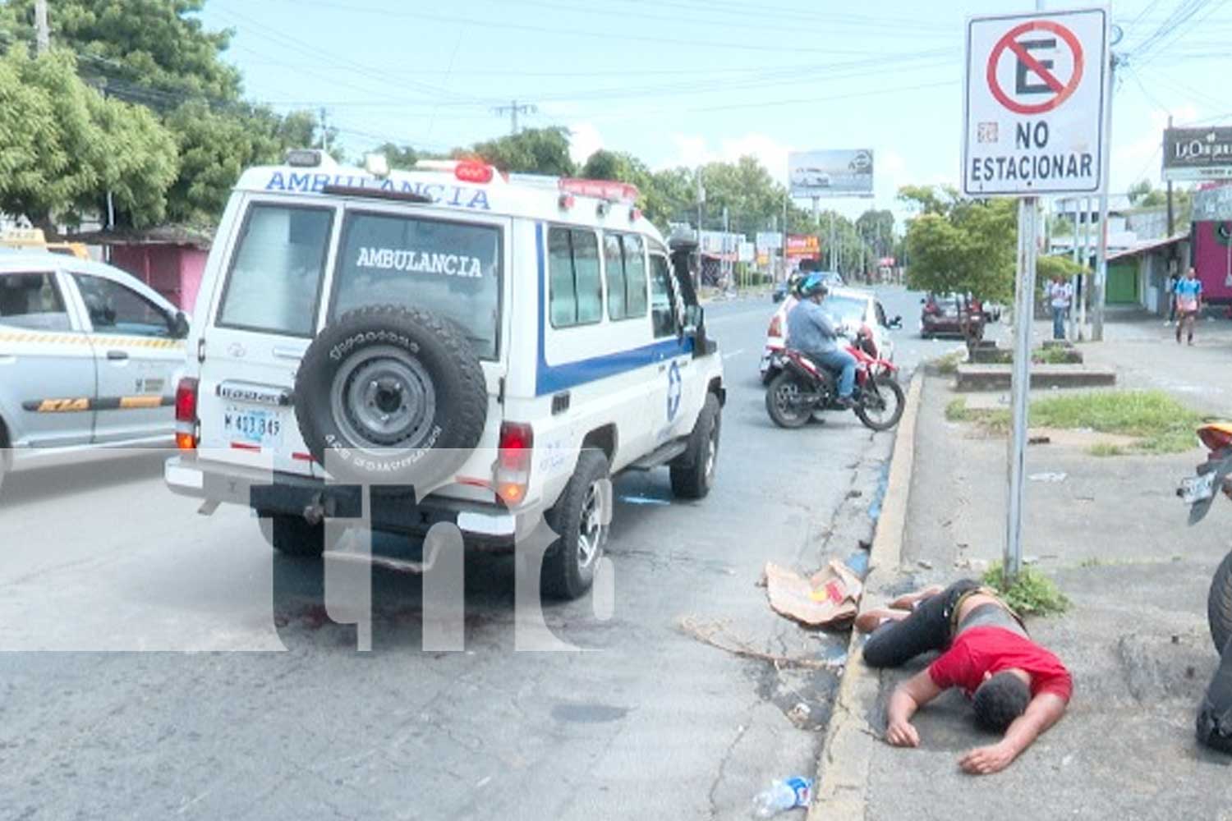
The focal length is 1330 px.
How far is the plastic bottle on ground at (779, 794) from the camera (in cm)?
469.9
